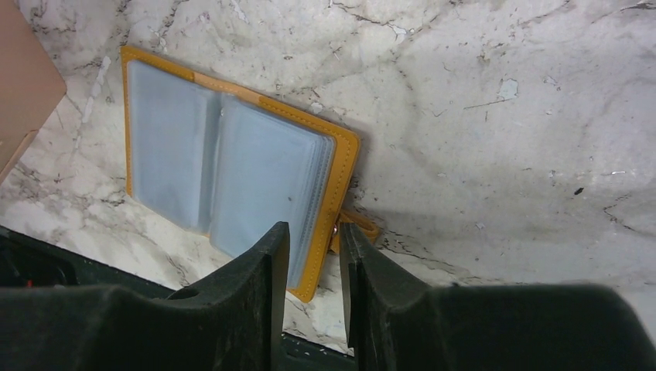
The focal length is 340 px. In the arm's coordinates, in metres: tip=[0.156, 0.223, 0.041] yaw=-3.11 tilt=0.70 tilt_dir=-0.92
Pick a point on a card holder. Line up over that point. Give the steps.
Card holder: at (240, 162)
Spot straight below the gripper: (332, 214)
Error right in the image ≈ -0.051 m
Error up in the image ≈ 0.022 m
Image right, in the arm's axes = (cos(yaw), sin(yaw)) = (cos(-3.11), sin(-3.11)) = (-1.000, -0.032)
Image up, in the arm's axes = (-sin(yaw), cos(yaw)) = (0.032, -1.000)
Move = error right × image right + error up × image up = -0.051 × (-1.000, -0.032) + 0.022 × (0.032, -1.000) = (0.052, -0.020) m
New position = tip + move = (0.156, 0.223) + (0.052, -0.020) = (0.208, 0.203) m
Distance to move = √(0.052² + (-0.020)²) = 0.056 m
Lined up to begin with (within 0.02 m)? 0.056 ≥ 0.02, so no
